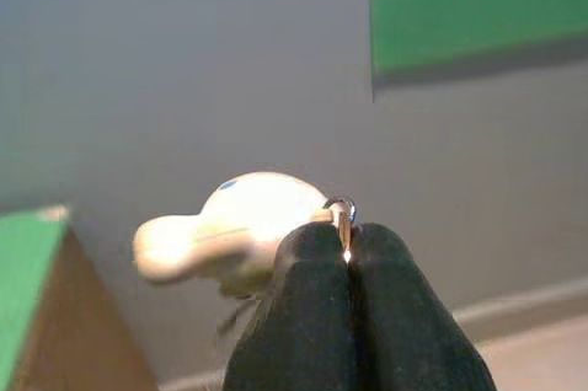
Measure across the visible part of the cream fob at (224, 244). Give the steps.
Actual span ≈ 4.2 cm
Edge pixels: (151, 281), (323, 195)
Apparent span = √((323 - 151)² + (281 - 195)²) = 192 px
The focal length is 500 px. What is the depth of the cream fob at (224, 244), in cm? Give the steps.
Depth = focal length · actual span / apparent span = 500 · 4.2 / 192 = 10.9 cm
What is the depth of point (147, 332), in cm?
78.6
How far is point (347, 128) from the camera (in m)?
0.621
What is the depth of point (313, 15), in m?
0.525
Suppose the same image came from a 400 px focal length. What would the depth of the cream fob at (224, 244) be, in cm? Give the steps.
Depth = focal length · actual span / apparent span = 400 · 4.2 / 192 = 8.8 cm
